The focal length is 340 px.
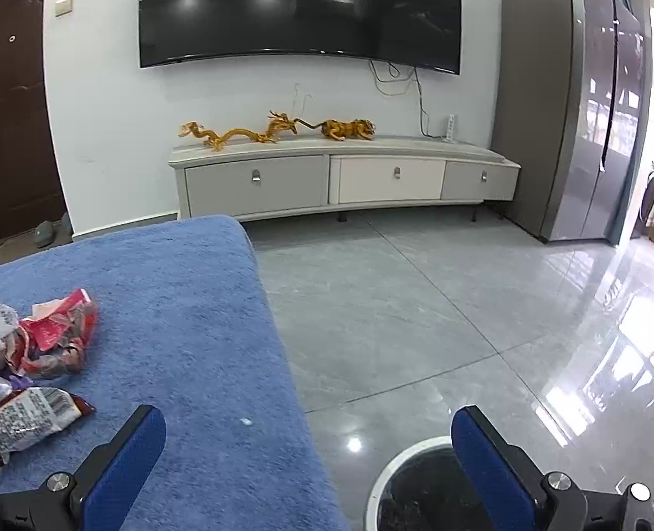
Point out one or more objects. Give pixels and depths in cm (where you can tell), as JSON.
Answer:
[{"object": "grey fridge", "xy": [575, 104]}, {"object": "TV cabinet", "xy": [343, 181], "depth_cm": 144.9}, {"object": "white-rimmed bin", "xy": [431, 530], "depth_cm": 43.4}]

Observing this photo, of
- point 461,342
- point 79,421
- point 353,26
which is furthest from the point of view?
point 353,26

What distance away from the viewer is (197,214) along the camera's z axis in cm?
127.9

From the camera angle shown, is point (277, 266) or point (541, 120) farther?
point (541, 120)

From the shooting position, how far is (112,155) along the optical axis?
1273mm

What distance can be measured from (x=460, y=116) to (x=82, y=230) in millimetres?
2152

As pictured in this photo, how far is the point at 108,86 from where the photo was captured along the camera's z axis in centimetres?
111.4

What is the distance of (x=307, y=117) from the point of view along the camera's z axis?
1517 mm

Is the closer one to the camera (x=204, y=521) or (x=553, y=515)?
(x=553, y=515)

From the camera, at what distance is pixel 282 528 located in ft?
0.473

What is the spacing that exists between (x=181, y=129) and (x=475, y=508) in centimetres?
149.6

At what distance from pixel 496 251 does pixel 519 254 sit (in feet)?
0.461

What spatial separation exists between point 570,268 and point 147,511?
194.4cm

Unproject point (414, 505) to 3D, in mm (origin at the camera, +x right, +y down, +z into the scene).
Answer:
(155, 396, 455)

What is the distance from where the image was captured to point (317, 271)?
1269 mm

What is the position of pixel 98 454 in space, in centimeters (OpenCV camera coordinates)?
(-6.0, 4.7, 6.4)

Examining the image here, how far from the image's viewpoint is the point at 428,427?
701 millimetres

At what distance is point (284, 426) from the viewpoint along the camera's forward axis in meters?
0.206
